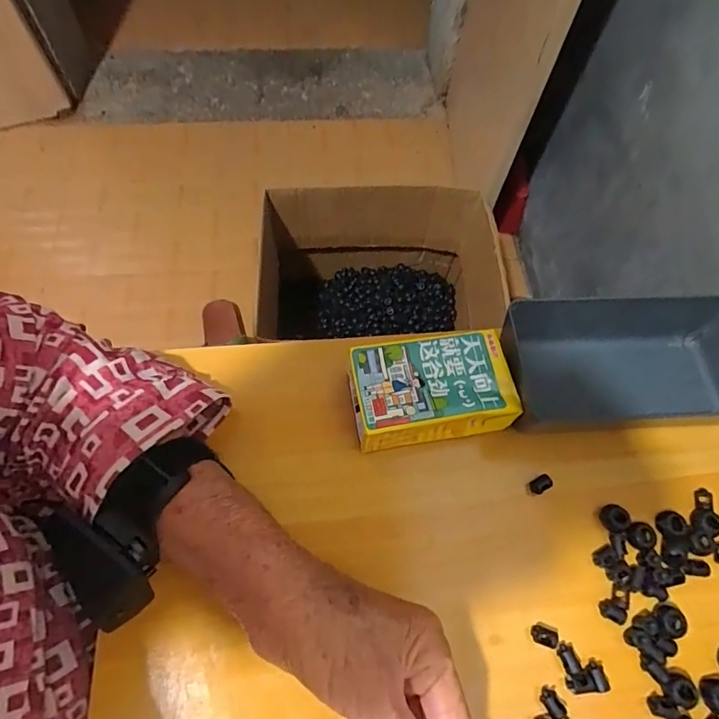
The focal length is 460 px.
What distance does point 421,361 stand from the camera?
316 mm

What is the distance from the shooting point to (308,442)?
0.328 meters

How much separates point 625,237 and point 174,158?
97.1cm

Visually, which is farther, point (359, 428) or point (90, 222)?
point (90, 222)

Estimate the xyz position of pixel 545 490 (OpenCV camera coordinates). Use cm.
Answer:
(12.9, 9.1, 32.2)

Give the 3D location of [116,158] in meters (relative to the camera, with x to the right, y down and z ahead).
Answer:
(-0.567, -0.468, 1.084)

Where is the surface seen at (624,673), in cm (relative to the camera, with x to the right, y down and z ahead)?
(15.9, 18.9, 28.0)

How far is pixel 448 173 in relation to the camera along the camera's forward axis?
54.56 inches

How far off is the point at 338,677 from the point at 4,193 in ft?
3.981

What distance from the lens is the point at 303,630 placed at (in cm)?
20.9

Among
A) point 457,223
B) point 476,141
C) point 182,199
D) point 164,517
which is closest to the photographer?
point 164,517

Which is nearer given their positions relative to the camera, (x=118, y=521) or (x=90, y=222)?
(x=118, y=521)

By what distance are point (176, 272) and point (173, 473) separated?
2.586 ft

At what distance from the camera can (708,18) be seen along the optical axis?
0.536 m

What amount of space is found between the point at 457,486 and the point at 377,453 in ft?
0.196

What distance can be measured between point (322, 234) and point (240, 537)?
669 millimetres

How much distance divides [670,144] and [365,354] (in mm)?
573

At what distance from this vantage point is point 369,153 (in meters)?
1.315

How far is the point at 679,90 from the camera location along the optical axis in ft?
1.926

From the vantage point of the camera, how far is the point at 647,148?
65.1cm

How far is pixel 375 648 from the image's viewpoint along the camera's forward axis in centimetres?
21.0

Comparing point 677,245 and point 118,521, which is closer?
point 118,521

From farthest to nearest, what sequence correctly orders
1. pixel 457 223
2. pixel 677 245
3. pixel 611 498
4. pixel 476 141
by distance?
pixel 476 141, pixel 457 223, pixel 677 245, pixel 611 498
